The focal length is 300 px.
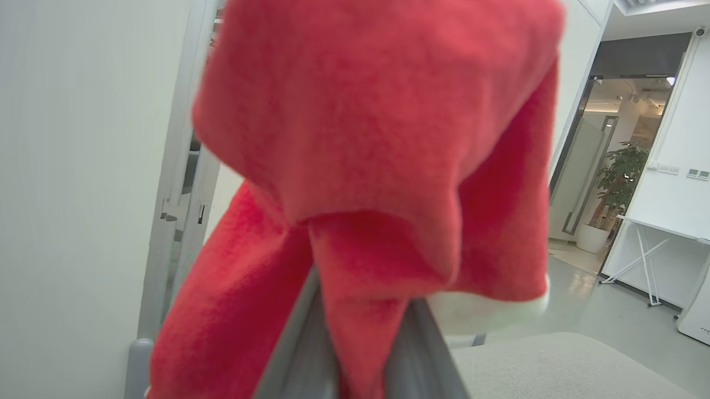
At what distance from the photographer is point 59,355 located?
1.580 ft

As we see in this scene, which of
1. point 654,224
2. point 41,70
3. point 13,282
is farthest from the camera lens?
point 654,224

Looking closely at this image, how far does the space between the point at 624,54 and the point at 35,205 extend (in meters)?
4.752

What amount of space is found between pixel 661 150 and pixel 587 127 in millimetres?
1316

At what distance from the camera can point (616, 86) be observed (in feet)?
11.522

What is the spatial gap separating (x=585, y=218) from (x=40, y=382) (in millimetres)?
4889

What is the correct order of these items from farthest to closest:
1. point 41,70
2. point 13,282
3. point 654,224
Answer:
1. point 654,224
2. point 13,282
3. point 41,70

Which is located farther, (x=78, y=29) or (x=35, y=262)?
(x=35, y=262)

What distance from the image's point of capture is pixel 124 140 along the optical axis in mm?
442

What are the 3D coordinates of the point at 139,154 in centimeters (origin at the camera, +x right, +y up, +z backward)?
(-33.7, 7.0, -45.6)

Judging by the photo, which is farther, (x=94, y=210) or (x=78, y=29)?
(x=94, y=210)

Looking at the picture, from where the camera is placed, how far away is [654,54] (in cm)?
304.4

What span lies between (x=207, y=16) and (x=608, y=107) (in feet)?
15.596

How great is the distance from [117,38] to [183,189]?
0.785ft

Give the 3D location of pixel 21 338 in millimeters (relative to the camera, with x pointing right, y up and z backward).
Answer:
(-534, -223, -447)

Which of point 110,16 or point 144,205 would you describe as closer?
point 110,16

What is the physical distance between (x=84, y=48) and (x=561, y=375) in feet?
3.078

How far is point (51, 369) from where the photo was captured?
1.576 feet

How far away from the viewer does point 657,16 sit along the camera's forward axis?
8.795ft

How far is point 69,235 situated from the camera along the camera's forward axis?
0.443m

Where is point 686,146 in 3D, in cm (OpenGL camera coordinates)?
(277.0, 44.1, -240.1)

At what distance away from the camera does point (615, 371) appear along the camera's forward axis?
0.619 meters

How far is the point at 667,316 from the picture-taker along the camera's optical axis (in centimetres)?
243.4
